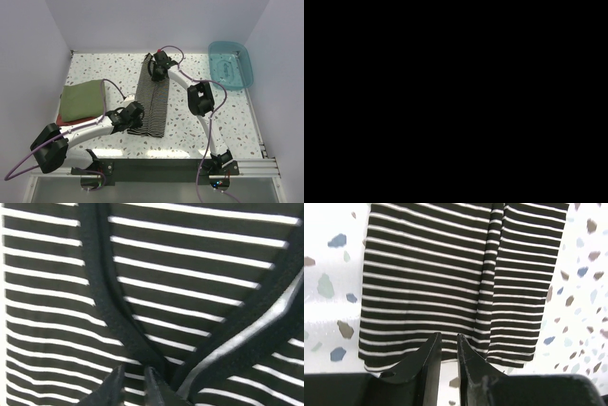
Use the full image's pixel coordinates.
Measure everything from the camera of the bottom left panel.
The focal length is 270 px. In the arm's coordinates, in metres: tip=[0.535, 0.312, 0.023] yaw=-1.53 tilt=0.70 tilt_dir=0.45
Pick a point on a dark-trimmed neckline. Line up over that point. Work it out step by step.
Dark-trimmed neckline: at (117, 319)
Spot straight below the gripper: (136, 369)
Error right in the image ≈ -0.009 m
Error up in the image ≈ 0.029 m
Image right, in the arm's axes = (cos(yaw), sin(yaw)) = (cos(-1.53), sin(-1.53)) = (0.041, -0.999)
Image up, in the arm's axes = (-sin(yaw), cos(yaw)) = (0.999, 0.041)
Move = error right × image right + error up × image up = -0.009 × (0.041, -0.999) + 0.029 × (0.999, 0.041) = (0.029, 0.010) m
Goal = tip + move = (0.535, 0.312) + (0.029, 0.010) = (0.564, 0.322) m
Distance to move = √(0.029² + 0.010²) = 0.031 m
Lined up to begin with (within 0.02 m)? 0.031 ≥ 0.02, so no
